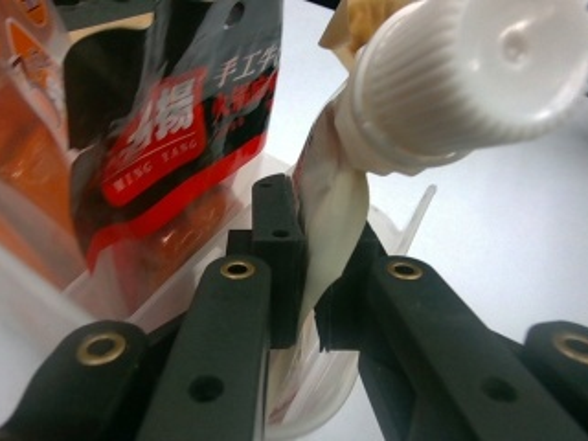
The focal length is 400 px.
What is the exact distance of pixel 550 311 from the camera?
250 mm

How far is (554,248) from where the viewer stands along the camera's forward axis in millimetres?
294

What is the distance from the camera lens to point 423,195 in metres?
0.312

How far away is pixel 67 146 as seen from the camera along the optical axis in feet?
0.252

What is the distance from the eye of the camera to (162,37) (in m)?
0.089

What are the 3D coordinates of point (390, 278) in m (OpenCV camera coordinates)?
(0.017, 0.010, 0.073)

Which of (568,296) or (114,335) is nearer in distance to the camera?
(114,335)

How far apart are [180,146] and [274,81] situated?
0.183 feet

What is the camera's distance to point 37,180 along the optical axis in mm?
130

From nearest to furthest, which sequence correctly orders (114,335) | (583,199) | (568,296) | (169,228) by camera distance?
(114,335) → (169,228) → (568,296) → (583,199)

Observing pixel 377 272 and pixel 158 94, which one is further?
pixel 158 94

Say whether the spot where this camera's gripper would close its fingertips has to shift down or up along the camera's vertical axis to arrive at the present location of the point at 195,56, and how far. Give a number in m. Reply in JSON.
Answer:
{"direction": "up", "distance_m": 0.040}

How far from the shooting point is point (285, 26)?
1.774ft

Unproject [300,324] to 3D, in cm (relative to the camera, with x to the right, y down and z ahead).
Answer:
(0.1, 2.3, 8.7)

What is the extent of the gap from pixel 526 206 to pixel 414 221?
12.0 centimetres

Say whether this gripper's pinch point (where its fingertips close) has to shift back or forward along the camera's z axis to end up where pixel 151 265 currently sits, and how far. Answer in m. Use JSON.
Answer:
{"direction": "forward", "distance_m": 0.026}

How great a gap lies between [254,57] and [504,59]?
9.5cm

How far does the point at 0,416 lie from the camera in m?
0.148

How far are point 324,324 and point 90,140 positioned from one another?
63 millimetres

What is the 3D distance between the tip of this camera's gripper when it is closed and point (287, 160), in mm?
208

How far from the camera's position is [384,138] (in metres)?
0.074

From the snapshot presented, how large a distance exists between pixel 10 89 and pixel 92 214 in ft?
0.213

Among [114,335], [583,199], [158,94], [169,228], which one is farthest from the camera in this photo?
[583,199]

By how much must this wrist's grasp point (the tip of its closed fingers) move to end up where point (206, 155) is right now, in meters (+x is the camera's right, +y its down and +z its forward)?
(-0.028, -0.018, 0.029)

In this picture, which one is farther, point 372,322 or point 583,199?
point 583,199

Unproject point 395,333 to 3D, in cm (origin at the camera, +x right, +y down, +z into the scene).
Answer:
(1.6, 1.8, 6.4)
